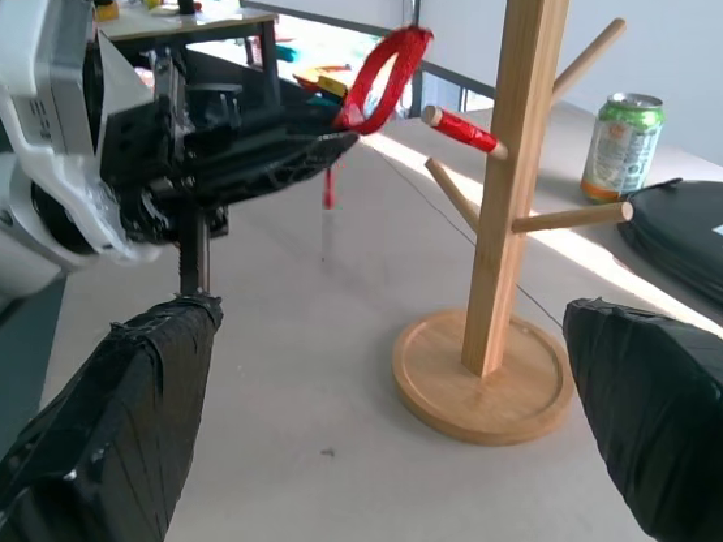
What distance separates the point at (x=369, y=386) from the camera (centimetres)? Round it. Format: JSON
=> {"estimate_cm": 36}
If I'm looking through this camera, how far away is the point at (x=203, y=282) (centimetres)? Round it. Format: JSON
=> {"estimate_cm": 24}
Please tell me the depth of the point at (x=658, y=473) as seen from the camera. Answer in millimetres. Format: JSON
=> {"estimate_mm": 74}
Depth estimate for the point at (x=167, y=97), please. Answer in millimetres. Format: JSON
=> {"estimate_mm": 215}
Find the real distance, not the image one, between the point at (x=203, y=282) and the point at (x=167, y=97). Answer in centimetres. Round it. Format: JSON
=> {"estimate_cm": 8}
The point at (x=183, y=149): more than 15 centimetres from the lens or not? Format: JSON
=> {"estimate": true}
